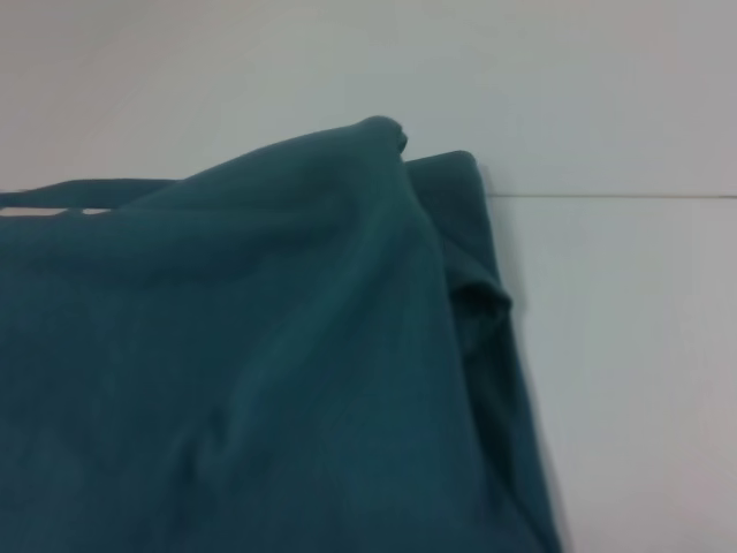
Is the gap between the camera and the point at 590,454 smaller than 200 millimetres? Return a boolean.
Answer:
False
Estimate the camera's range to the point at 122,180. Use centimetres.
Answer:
37.7 centimetres
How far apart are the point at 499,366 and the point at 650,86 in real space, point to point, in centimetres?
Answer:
21.7 centimetres
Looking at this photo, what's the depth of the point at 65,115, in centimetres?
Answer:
42.4 centimetres
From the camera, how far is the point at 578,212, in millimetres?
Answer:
335 millimetres
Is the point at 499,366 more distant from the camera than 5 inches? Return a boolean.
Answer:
True
